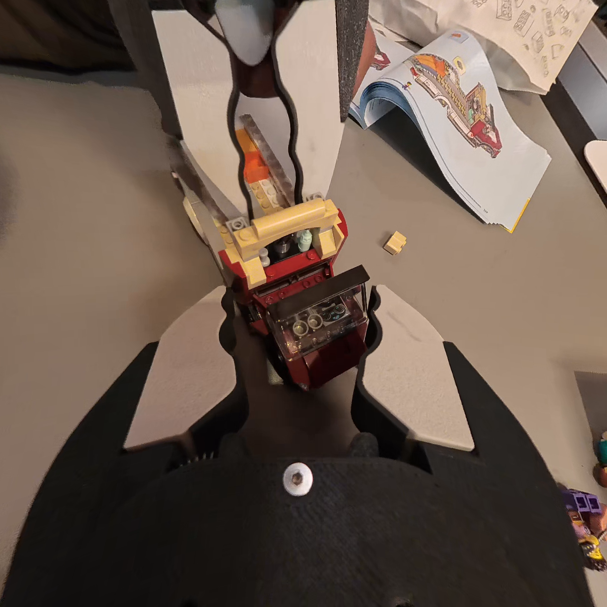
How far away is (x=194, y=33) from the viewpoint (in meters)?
0.099

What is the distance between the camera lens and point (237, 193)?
129 millimetres

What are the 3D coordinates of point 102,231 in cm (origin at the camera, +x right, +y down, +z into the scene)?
(-13.3, -4.7, 16.8)

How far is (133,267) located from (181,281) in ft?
0.102

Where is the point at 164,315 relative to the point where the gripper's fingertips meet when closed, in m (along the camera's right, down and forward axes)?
(-0.085, 0.016, 0.012)

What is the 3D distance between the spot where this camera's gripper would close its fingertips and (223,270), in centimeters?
4.5

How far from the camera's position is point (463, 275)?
0.658 ft

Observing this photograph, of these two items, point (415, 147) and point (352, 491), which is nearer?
point (352, 491)

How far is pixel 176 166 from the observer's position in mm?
166

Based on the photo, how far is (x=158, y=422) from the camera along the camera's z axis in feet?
0.210

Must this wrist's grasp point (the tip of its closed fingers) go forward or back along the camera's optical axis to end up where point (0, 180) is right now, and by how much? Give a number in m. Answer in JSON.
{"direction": "forward", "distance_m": 0.024}

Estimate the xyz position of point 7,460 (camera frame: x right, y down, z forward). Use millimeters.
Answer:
(-143, 76, 123)

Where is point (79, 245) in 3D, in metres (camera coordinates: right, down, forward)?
(-0.143, -0.037, 0.162)

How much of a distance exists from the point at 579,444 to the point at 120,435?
26.0 cm

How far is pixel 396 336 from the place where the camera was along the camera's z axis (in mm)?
91

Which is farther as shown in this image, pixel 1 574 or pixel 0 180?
pixel 0 180

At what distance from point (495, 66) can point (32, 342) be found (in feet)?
1.553

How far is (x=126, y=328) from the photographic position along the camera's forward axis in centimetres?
15.1

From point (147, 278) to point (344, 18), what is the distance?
164 millimetres

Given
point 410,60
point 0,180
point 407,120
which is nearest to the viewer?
point 0,180

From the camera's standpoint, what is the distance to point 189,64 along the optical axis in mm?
103

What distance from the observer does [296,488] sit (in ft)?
0.171

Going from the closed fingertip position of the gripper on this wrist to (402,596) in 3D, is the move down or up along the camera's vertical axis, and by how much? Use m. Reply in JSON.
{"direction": "down", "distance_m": 0.051}

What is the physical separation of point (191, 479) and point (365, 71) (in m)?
0.205

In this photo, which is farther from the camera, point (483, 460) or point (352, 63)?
point (352, 63)

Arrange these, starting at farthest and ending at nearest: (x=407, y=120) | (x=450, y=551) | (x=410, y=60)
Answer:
1. (x=407, y=120)
2. (x=410, y=60)
3. (x=450, y=551)
